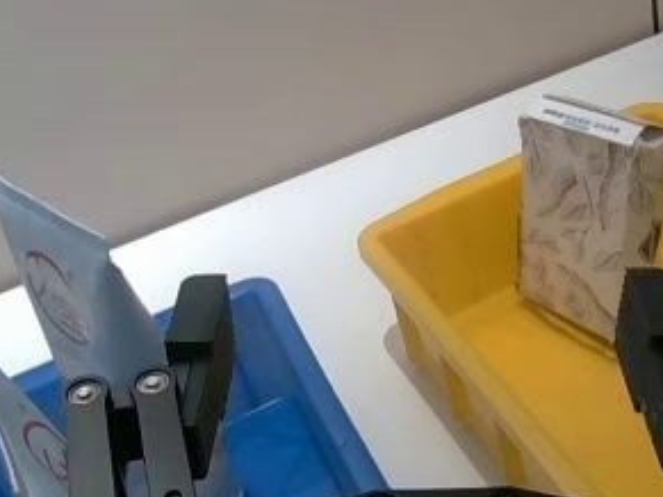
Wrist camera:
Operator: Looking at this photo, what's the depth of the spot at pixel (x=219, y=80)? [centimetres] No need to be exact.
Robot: Roughly 57 centimetres from the viewpoint.
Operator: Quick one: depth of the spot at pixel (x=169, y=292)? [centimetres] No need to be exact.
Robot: Roughly 54 centimetres from the viewpoint.
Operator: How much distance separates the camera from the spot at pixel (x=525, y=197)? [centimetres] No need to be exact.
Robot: Somewhere near 41 centimetres.
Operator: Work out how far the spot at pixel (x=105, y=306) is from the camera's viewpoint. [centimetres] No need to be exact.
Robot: Depth: 29 centimetres.
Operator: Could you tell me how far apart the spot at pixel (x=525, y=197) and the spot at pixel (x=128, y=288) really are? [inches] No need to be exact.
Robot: That's roughly 8 inches.
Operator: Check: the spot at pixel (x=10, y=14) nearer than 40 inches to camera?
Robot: Yes.
